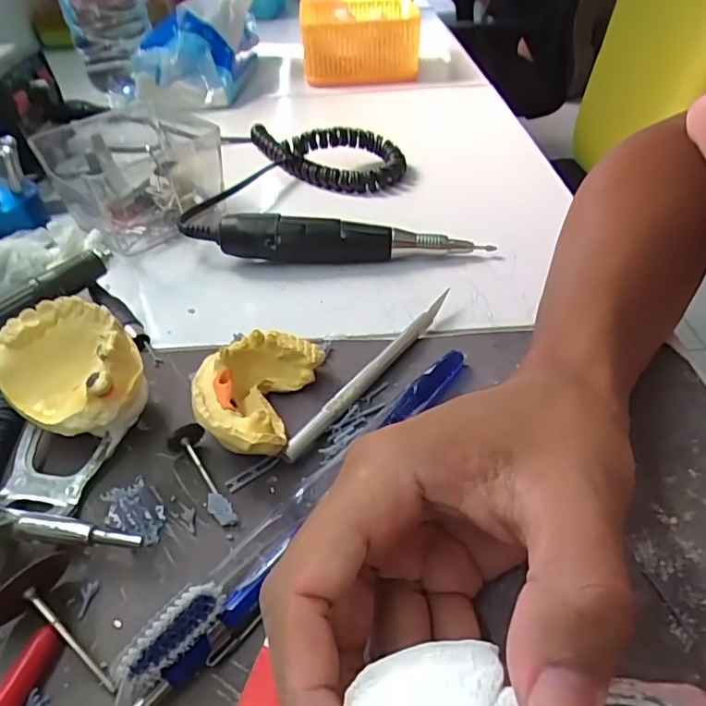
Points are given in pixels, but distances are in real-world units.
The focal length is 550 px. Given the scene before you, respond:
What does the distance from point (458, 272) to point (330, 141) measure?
0.564 ft

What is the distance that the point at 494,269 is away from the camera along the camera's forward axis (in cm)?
33.7

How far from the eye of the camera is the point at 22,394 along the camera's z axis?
0.23 m

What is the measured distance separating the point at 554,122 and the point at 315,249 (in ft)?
4.98

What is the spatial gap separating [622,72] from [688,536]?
939 mm

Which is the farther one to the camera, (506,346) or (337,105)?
(337,105)

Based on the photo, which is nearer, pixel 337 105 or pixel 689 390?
pixel 689 390

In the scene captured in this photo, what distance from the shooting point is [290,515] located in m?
0.21

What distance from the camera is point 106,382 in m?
0.22

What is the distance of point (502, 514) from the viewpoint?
141 mm

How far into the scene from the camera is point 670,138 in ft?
1.00

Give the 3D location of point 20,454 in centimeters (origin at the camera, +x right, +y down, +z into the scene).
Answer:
(-14.2, 4.3, 23.3)

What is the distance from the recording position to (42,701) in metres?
0.17

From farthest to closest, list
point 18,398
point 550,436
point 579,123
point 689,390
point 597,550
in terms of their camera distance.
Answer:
1. point 579,123
2. point 689,390
3. point 18,398
4. point 550,436
5. point 597,550

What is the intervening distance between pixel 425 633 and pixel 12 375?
0.632 ft

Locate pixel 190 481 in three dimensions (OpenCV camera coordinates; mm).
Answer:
(-68, 54, 230)

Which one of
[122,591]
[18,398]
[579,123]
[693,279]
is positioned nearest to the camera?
[122,591]

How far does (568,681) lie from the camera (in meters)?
0.10

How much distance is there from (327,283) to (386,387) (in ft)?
0.32

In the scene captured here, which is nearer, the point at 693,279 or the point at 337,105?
the point at 693,279

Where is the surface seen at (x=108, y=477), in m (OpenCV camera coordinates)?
(-0.103, 0.053, 0.230)

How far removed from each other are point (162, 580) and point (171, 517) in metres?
0.03

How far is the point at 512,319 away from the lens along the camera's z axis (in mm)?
300
